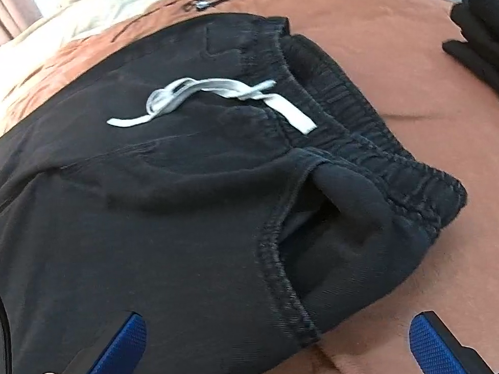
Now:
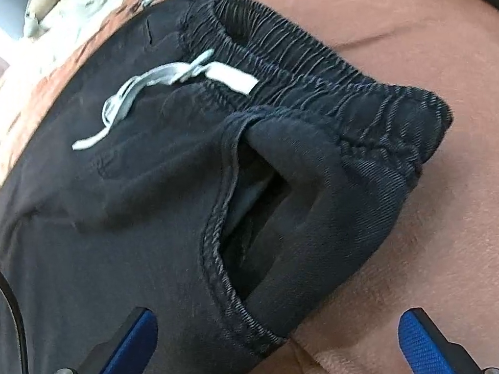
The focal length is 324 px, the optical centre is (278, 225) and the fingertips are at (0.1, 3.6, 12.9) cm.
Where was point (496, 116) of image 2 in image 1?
[494, 205]
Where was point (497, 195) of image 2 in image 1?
[482, 264]
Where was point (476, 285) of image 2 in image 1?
[457, 327]
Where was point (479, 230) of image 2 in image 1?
[464, 287]
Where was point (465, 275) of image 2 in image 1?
[450, 318]
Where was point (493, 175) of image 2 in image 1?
[482, 249]
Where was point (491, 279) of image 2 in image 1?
[468, 324]
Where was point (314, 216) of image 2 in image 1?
[369, 249]
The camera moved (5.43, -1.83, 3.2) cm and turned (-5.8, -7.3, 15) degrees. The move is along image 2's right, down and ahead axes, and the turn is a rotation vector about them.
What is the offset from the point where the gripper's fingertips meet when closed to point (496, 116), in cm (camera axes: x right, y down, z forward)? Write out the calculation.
In image 1: (494, 205)
Lens distortion: large, but it has little effect on this depth
Corrected for the turn = (494, 205) rotated by (5.8, 7.3, -15) degrees = (546, 100)
Disparity in x = 546 - 496 = 50 px
Pixels from centre = 546 - 278 = 268 px
Depth = (focal length * move right - pixels from centre * move ahead) / disparity = (324 * 5.43 - 268 * 3.2) / 50 = (1759.32 - 857.6) / 50 = 901.72 / 50 = 18.0 cm
Right of the camera ≈ 15.4 cm
Down from the camera ≈ -7.7 cm
From the fingertips = (right, down, depth) - fingertips = (15.4, -7.7, 18.0) - (0.1, 3.6, 12.9) = (15.3, -11.3, 5.1) cm
Between the fingers? no
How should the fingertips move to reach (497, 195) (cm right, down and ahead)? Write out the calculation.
In image 1: (482, 264)
Lens distortion: too large to triangulate
Depth ≈ 16.4 cm
Right of the camera ≈ 13.4 cm
Down from the camera ≈ -1.8 cm
From the fingertips = (right, down, depth) - fingertips = (13.4, -1.8, 16.4) - (0.1, 3.6, 12.9) = (13.3, -5.4, 3.5) cm
Between the fingers? no
